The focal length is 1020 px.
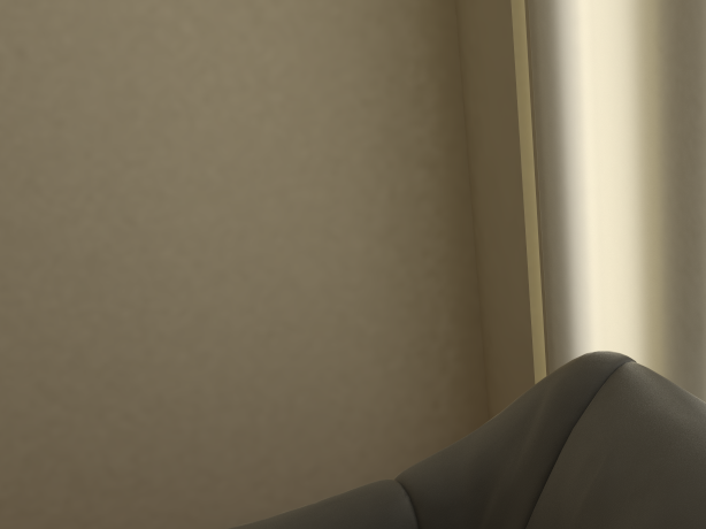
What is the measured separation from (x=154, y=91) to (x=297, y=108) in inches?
12.8

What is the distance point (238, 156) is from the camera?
239 cm

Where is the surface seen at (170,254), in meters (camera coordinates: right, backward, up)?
(-0.43, -2.42, 0.02)

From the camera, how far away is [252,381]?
2.57 metres

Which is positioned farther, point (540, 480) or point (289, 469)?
point (289, 469)

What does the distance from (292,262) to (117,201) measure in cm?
44

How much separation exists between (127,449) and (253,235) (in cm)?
62

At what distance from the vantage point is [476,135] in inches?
95.6

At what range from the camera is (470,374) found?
2.72m

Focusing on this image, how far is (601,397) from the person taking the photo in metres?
1.36

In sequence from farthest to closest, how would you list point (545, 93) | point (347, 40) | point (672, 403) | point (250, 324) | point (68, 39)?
1. point (250, 324)
2. point (347, 40)
3. point (68, 39)
4. point (545, 93)
5. point (672, 403)

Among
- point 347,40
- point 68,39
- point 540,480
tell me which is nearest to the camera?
point 540,480

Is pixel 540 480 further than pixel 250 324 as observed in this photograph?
No

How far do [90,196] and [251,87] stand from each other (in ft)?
1.43

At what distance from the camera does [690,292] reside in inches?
61.2

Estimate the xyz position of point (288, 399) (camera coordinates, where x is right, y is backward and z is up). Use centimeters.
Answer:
(-16, -261, -34)

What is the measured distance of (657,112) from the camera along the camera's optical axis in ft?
5.07

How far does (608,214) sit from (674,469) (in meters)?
0.73

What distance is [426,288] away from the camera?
2610 mm

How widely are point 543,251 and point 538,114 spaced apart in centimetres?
29

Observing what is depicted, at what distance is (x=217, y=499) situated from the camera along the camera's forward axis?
2.65 m

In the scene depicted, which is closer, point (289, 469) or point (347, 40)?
point (347, 40)

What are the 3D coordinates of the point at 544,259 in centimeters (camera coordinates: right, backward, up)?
(40, -211, 1)
